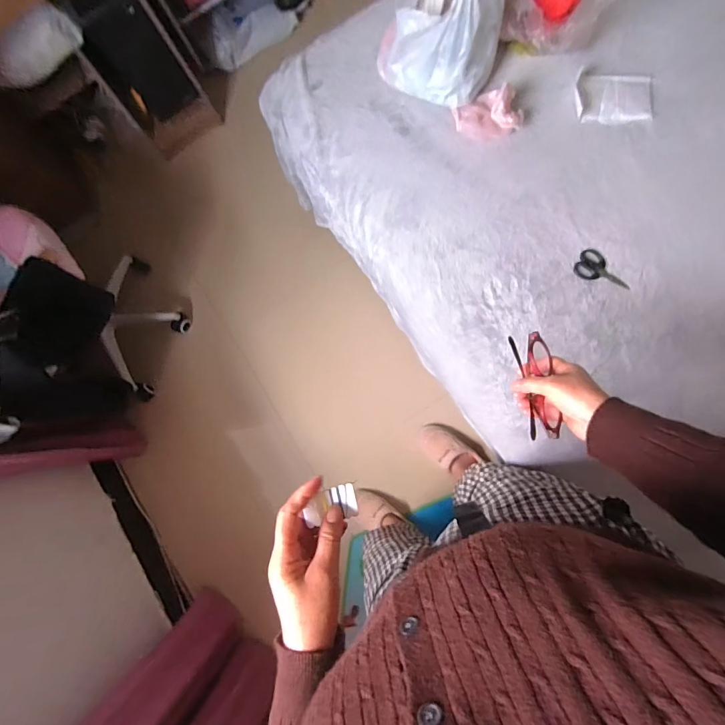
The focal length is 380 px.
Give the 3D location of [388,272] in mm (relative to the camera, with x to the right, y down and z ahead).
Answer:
(58, -199, 834)

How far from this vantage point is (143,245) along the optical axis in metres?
1.66

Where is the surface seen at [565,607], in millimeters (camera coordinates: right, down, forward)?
(103, 124, 192)

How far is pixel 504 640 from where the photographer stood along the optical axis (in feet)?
0.65

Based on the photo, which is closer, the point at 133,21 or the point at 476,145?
the point at 476,145

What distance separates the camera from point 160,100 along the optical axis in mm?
1342

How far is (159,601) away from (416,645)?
141.2cm

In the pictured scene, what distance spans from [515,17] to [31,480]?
167.7 cm

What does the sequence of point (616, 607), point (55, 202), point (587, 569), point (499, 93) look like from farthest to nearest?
point (55, 202)
point (499, 93)
point (587, 569)
point (616, 607)

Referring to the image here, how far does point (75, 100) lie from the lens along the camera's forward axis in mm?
1328

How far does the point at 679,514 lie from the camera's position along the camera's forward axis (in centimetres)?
33.5

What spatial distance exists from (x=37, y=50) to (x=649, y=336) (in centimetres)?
181.0

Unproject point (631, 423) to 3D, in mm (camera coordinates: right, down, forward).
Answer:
(258, 58, 363)

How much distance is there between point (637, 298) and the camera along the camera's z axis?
2.549 ft

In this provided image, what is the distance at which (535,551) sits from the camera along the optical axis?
0.23 meters

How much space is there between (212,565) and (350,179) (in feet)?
5.26

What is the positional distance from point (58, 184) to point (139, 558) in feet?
4.57

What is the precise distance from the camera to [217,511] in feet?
5.44

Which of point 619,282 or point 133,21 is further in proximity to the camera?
point 133,21

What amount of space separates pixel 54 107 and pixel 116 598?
1643 mm

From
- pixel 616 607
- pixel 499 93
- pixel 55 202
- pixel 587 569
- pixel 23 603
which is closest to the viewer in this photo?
pixel 616 607

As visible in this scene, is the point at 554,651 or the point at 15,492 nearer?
the point at 554,651

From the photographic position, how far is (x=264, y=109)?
1002 millimetres
